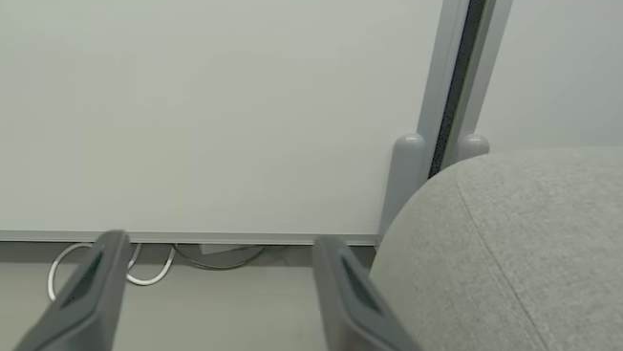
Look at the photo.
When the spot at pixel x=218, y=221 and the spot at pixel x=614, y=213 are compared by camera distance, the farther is the spot at pixel x=218, y=221.
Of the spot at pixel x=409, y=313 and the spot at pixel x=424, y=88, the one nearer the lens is the spot at pixel x=409, y=313.
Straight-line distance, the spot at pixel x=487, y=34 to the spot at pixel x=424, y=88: 87 millimeters.
